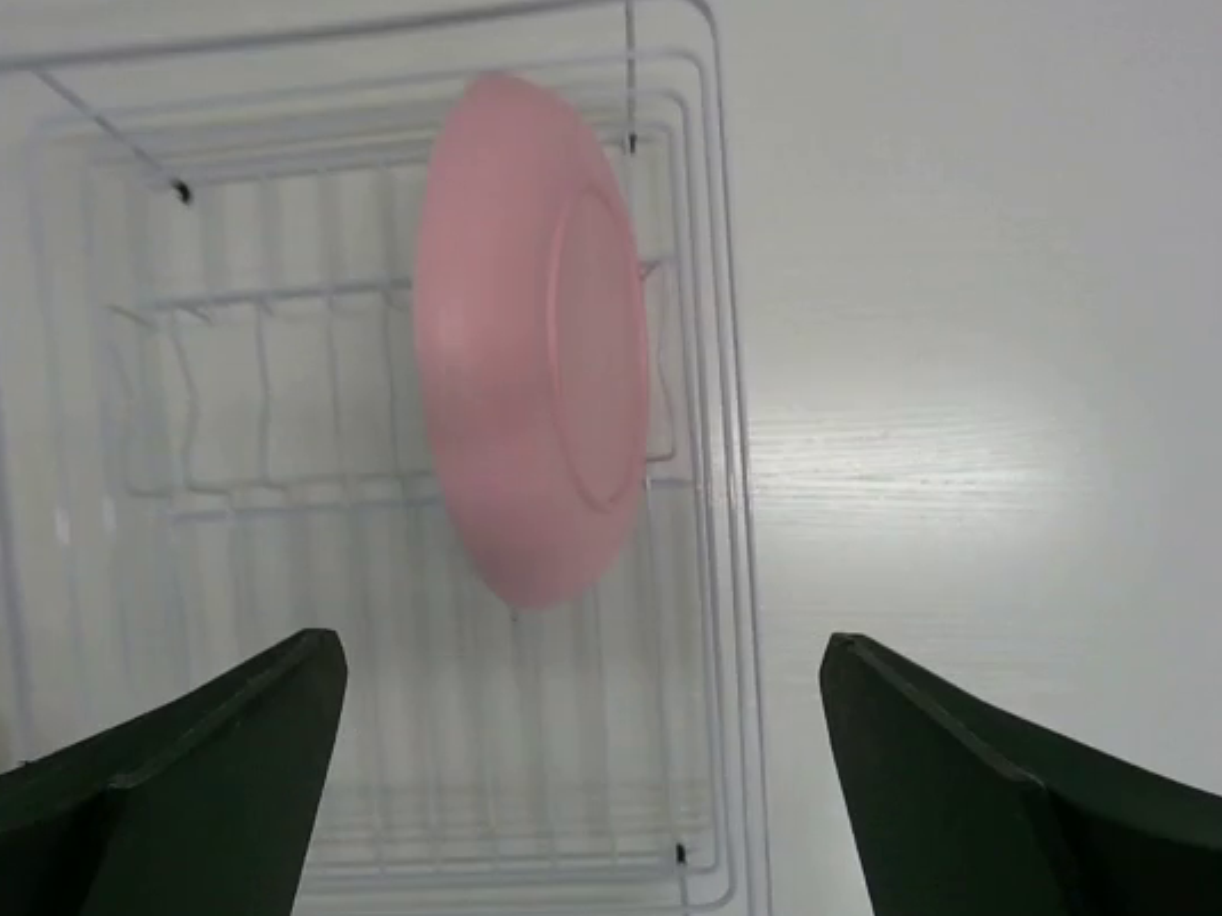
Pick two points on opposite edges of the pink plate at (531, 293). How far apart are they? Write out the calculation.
Physical span ≈ 17.4 cm
Edges: (510, 76), (551, 605)
Span in pixels = √((551 − 510)² + (605 − 76)²) = 531 px
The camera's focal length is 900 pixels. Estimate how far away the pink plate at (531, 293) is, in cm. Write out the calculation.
Distance from the camera = focal length × physical span ÷ span in pixels = 900 × 17.4 ÷ 531 = 29.5 cm
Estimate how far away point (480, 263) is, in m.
0.26
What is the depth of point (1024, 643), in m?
0.45
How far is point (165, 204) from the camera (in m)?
0.46
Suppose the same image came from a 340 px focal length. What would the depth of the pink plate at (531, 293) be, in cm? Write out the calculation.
Distance from the camera = focal length × physical span ÷ span in pixels = 340 × 17.4 ÷ 531 = 11.1 cm
